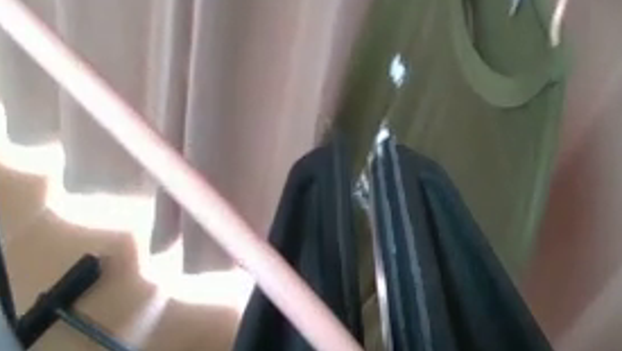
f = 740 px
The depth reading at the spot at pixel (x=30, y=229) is 121.2 centimeters.
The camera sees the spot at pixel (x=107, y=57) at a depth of 100.4 centimeters.
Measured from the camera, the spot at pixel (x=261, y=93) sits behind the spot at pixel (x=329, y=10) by 12.5 centimeters.
